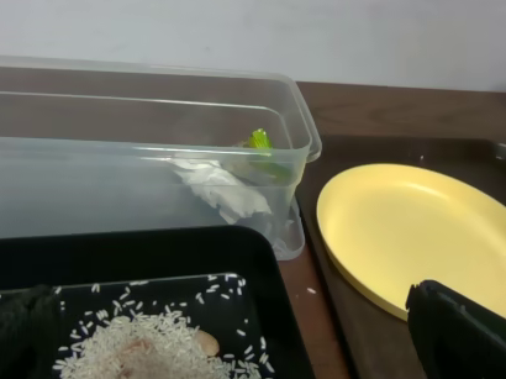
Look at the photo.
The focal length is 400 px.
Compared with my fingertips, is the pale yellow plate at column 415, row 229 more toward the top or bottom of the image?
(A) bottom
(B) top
B
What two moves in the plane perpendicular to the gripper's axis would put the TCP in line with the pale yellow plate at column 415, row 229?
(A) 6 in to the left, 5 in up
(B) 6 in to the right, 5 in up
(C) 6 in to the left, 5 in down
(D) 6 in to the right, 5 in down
D
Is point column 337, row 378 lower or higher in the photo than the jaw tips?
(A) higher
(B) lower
B
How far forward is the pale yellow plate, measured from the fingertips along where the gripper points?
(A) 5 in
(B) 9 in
B
